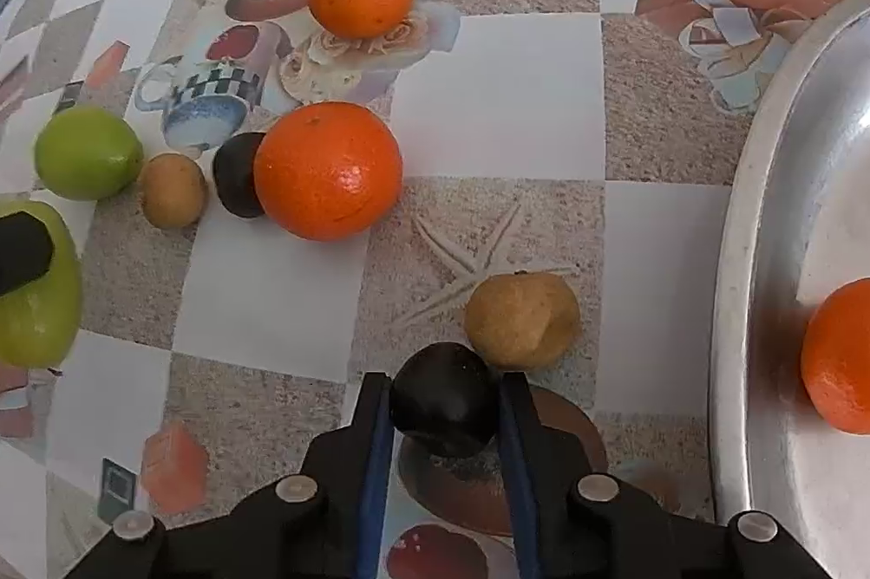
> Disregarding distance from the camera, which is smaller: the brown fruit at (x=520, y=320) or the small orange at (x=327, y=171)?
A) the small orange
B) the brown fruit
B)
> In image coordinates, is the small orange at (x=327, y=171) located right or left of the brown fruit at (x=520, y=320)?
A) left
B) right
A)
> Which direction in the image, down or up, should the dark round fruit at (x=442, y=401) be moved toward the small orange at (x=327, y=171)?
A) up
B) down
A)
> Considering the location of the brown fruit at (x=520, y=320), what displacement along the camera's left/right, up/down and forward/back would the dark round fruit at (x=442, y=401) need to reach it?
right 17 mm, then up 17 mm, then forward 2 mm
